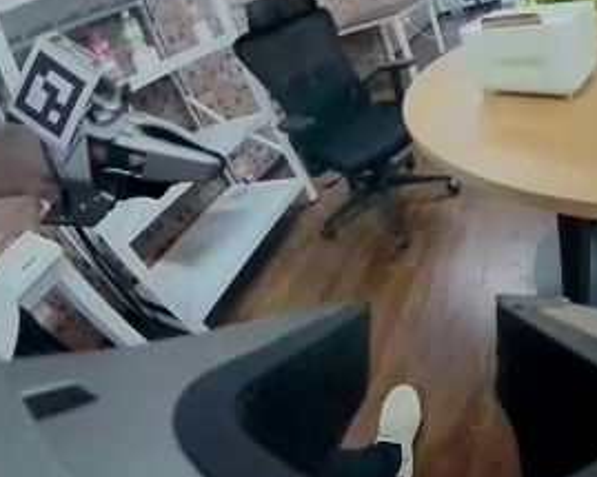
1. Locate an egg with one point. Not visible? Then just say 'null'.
null
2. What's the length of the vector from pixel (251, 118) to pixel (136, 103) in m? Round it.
0.6 m
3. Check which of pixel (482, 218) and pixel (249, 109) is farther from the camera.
Pixel (249, 109)
